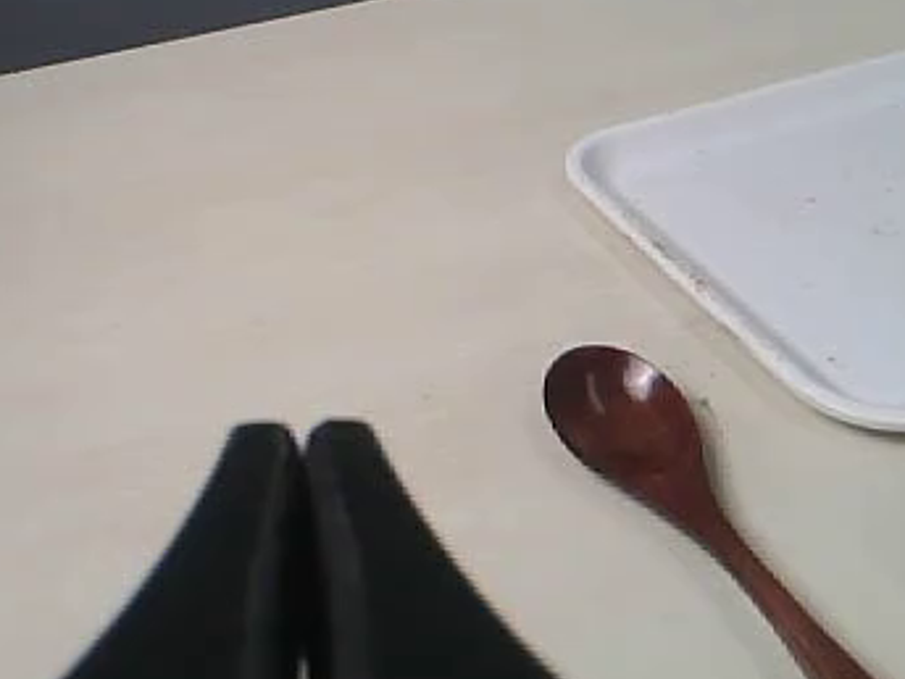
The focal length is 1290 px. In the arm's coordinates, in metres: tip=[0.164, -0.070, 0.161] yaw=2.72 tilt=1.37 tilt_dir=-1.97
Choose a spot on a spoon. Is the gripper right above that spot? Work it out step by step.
Spoon: pixel (732, 546)
Where the gripper would land: below the image
Error right in the image ≈ 0.101 m
Error up in the image ≈ 0.157 m
Image right, in the arm's axes = (cos(yaw), sin(yaw)) = (cos(2.72), sin(2.72)) = (-0.912, 0.409)
Image up, in the arm's axes = (-sin(yaw), cos(yaw)) = (-0.409, -0.912)
Move = error right × image right + error up × image up = 0.101 × (-0.912, 0.409) + 0.157 × (-0.409, -0.912) = (-0.156, -0.102) m
New position = tip + move = (0.164, -0.070) + (-0.156, -0.102) = (0.008, -0.172) m
Length of the move = √((-0.156)² + (-0.102)²) = 0.186 m
Lined up (within 0.02 m)? 0.186 ≥ 0.02, so no
